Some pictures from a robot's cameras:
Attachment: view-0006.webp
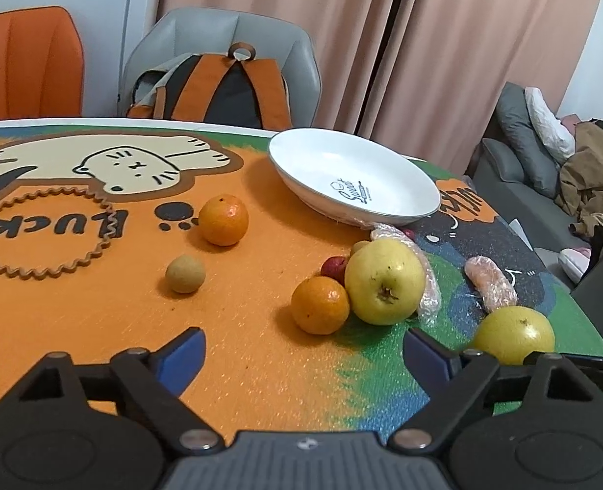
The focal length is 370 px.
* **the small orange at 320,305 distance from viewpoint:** 231 mm.
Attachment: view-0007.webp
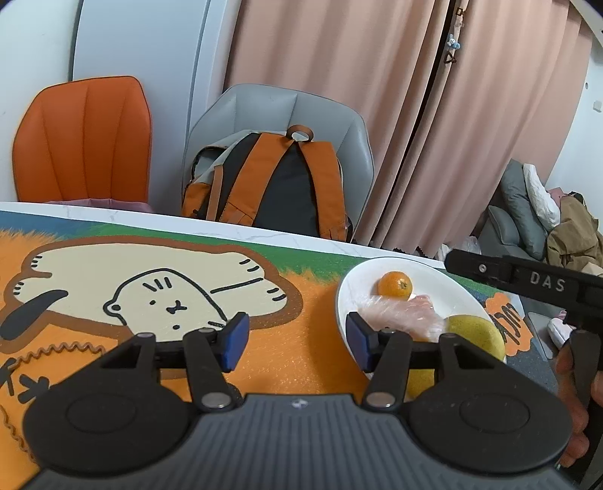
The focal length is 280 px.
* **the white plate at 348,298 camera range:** 262 mm.
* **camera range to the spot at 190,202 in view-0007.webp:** 566 mm.
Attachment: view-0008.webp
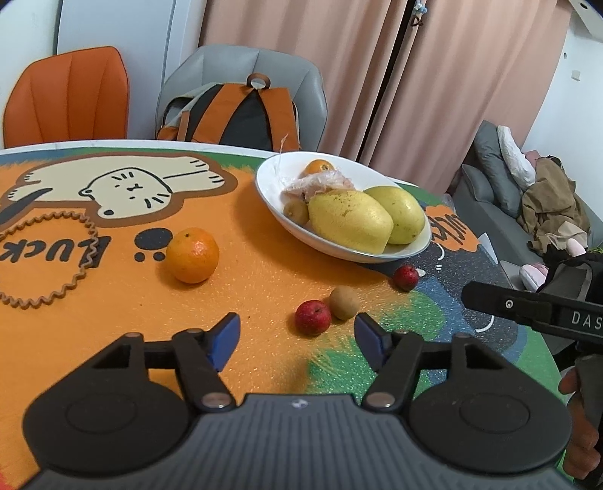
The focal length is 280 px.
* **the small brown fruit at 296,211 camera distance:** 269 mm.
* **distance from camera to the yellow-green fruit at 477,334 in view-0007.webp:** 216 mm.
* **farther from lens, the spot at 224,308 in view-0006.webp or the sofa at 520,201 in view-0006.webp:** The sofa at 520,201 in view-0006.webp.
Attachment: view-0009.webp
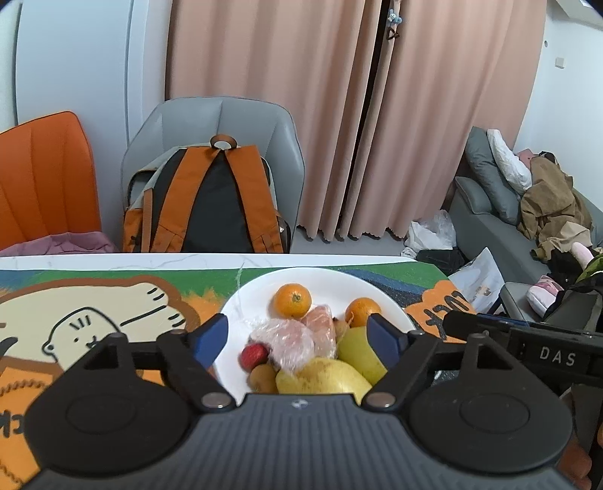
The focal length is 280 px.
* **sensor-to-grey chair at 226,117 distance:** 656 mm.
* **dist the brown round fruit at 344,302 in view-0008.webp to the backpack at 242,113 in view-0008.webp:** 568 mm.
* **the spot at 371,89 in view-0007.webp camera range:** 1172 mm.
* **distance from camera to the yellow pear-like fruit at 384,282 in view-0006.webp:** 228 mm.
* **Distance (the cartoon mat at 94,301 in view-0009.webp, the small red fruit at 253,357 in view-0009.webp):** 217 mm.
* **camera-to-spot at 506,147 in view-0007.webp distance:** 1387 mm.
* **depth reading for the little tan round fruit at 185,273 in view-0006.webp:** 239 mm.
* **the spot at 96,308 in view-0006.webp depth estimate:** 215 mm.
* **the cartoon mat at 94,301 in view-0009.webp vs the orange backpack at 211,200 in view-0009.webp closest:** The cartoon mat.
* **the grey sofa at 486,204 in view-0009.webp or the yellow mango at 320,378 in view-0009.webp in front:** The yellow mango.
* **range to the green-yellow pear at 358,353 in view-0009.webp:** 224 mm.
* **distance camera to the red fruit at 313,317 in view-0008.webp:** 192 mm.
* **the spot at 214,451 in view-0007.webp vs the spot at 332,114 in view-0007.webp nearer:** The spot at 214,451 in view-0007.webp.
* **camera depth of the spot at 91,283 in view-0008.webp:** 178 mm.
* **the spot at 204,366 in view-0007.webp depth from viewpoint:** 74 mm.
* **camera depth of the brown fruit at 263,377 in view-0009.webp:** 219 mm.
